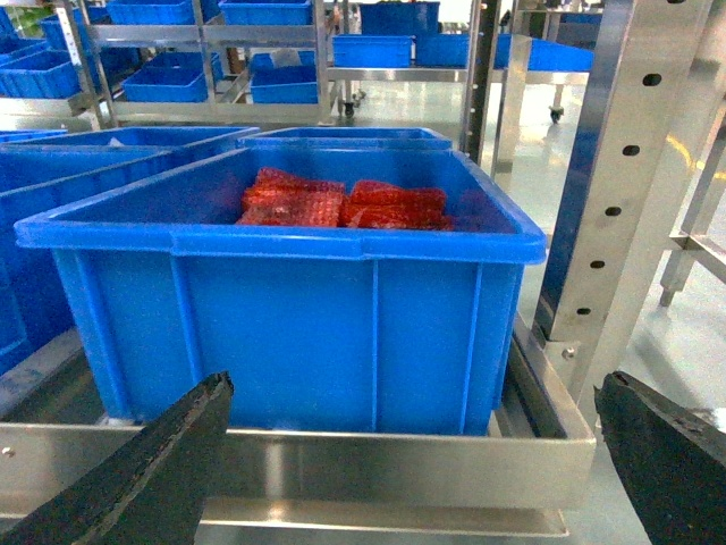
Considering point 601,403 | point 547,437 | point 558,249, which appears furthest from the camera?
point 558,249

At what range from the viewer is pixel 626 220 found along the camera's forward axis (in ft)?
1.225

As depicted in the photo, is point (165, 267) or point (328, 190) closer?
point (165, 267)

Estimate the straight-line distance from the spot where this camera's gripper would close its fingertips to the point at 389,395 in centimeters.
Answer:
24.9

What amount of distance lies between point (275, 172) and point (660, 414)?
2.253ft

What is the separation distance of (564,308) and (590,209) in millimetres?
99

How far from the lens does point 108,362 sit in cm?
34.0

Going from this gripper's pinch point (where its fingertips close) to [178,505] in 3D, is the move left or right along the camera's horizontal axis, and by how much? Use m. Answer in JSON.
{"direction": "left", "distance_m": 0.042}

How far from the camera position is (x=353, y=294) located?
30.4 cm

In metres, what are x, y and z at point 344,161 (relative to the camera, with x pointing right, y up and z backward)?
(-0.042, 0.195, -0.731)

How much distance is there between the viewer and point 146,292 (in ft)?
1.038

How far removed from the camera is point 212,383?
0.094m

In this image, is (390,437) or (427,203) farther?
(427,203)

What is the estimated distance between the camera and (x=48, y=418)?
1.247 ft

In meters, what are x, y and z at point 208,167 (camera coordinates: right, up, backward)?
(-0.206, 0.148, -0.578)

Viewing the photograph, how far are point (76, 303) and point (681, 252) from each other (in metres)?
1.198

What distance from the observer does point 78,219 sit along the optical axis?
1.108ft

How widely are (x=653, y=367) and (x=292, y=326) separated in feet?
2.979

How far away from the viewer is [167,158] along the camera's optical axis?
704mm

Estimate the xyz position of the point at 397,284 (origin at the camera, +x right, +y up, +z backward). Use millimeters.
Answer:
(18, -1, -300)

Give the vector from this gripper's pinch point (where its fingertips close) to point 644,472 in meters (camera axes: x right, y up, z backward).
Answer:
(0.043, -0.013, 0.016)

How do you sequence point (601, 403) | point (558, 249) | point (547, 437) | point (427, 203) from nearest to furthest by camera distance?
point (601, 403) → point (547, 437) → point (558, 249) → point (427, 203)

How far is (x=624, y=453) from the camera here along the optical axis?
0.091 meters

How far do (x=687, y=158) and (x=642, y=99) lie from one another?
9.7 cm

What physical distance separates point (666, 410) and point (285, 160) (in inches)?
27.99

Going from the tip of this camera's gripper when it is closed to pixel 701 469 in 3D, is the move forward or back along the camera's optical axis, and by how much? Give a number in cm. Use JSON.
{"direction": "back", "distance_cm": 2.8}
